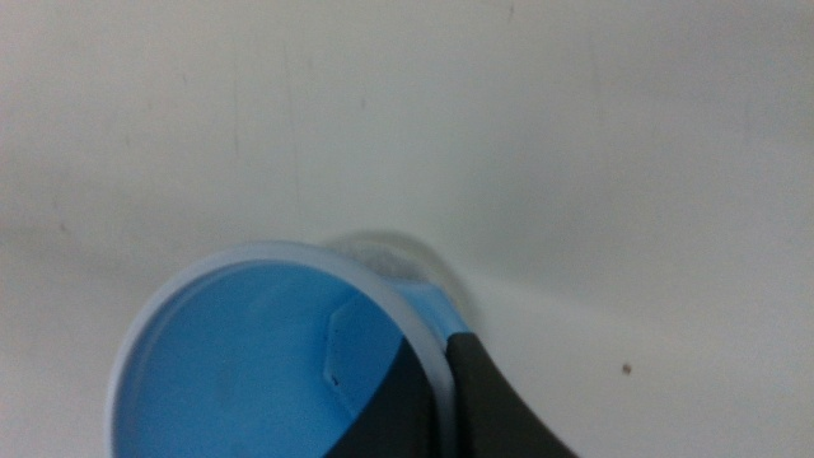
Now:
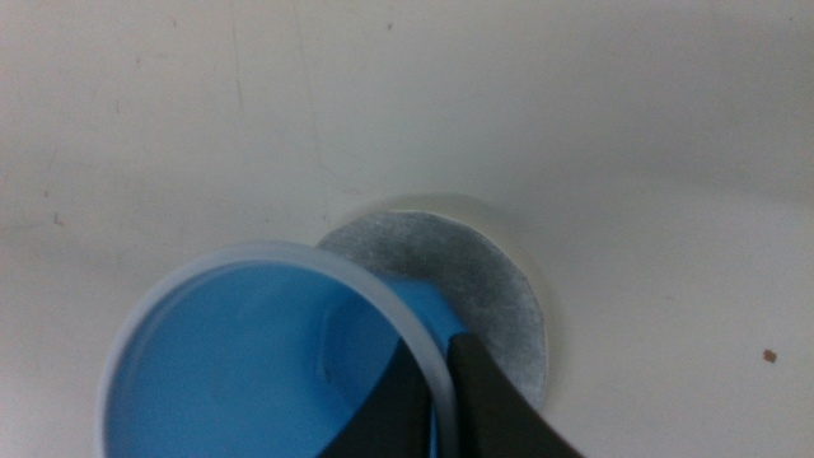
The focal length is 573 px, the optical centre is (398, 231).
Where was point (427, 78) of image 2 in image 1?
[390, 142]
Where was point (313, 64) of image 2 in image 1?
[299, 121]
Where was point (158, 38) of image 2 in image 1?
[168, 85]
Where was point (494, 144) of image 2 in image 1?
[437, 198]
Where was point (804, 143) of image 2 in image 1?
[658, 218]
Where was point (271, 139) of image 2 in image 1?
[259, 177]
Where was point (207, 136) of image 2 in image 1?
[205, 170]
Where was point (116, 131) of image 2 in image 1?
[124, 158]
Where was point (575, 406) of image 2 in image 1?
hidden
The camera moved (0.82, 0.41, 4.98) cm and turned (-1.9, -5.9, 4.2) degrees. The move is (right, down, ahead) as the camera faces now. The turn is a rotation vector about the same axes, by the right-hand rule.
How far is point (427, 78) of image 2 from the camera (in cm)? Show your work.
In image 1: (390, 142)
Lens distortion: small
Without the rotation = (390, 142) rotated by (1.9, 5.9, -4.2) degrees = (442, 121)
Parallax in y = 121 - 78 = 43 px
Pixels from centre = 121 - 231 = -110 px
Depth = (focal length * move down - pixels from centre * move ahead) / parallax = (573 * 0.41 - (-110) * 4.98) / 43 = (234.93 - (-547.8)) / 43 = 782.73 / 43 = 18.2 cm
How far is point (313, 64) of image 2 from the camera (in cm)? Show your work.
In image 1: (299, 121)
Lens distortion: small
Without the rotation = (299, 121) rotated by (1.9, 5.9, -4.2) degrees = (350, 108)
Parallax in y = 108 - 64 = 44 px
Pixels from centre = 108 - 231 = -123 px
Depth = (focal length * move down - pixels from centre * move ahead) / parallax = (573 * 0.41 - (-123) * 4.98) / 44 = (234.93 - (-612.54)) / 44 = 847.47 / 44 = 19.3 cm
